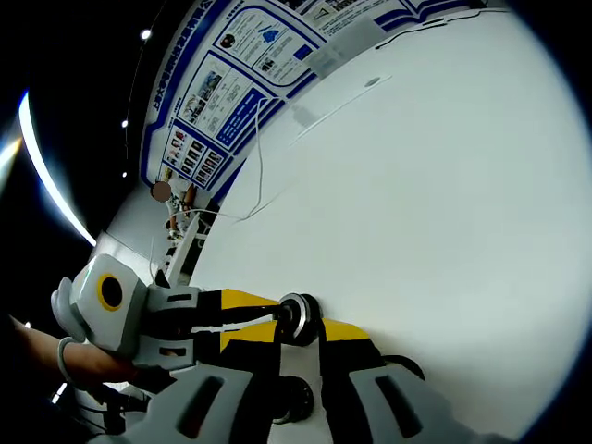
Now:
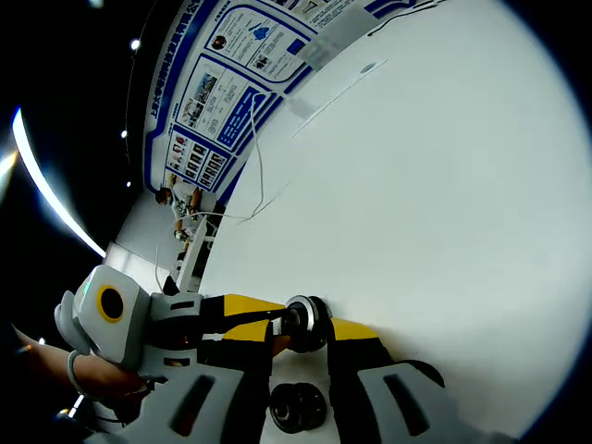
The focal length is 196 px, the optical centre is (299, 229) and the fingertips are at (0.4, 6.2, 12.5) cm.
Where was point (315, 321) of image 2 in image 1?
[307, 318]
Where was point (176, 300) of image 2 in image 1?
[173, 292]
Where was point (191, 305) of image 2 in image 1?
[189, 298]
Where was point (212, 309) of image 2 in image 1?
[209, 302]
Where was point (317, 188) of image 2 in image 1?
[315, 195]
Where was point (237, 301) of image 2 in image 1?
[234, 295]
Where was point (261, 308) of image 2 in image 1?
[256, 303]
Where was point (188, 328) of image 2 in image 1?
[184, 320]
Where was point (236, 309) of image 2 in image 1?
[232, 303]
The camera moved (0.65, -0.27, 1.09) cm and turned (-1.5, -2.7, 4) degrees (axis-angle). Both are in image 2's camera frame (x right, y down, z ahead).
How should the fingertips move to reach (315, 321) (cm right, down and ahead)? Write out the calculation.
In image 1: (307, 318)
Lens distortion: too large to triangulate
Estimated depth ≈ 11.8 cm
Right of the camera ≈ 1.1 cm
Down from the camera ≈ 6.0 cm
From the fingertips = (right, down, depth) - fingertips = (1.1, 6.0, 11.8) - (0.4, 6.2, 12.5) = (0.7, -0.2, -0.7) cm
Between the fingers? yes
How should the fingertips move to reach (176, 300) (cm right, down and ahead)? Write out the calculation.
In image 1: (173, 292)
Lens distortion: too large to triangulate
Estimated depth ≈ 14.2 cm
Right of the camera ≈ -11.0 cm
Down from the camera ≈ 6.4 cm
From the fingertips = (right, down, depth) - fingertips = (-11.0, 6.4, 14.2) - (0.4, 6.2, 12.5) = (-11.4, 0.2, 1.7) cm
Between the fingers? no
